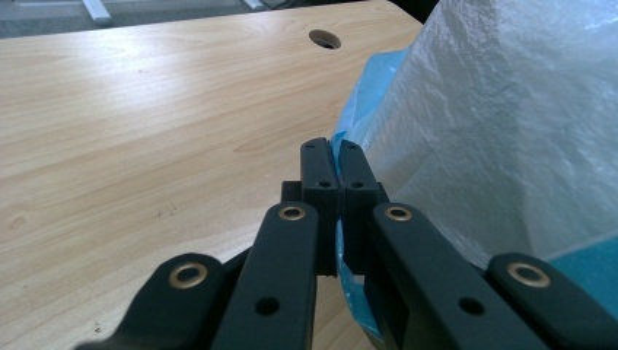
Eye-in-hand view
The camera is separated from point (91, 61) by 30.4 cm.
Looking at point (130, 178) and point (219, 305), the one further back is point (130, 178).
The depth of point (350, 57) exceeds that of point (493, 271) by 38.3 cm.
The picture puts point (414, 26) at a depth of 57.1 cm.
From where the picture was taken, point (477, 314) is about 5.1 cm away.
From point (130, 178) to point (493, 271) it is 25.0 cm.
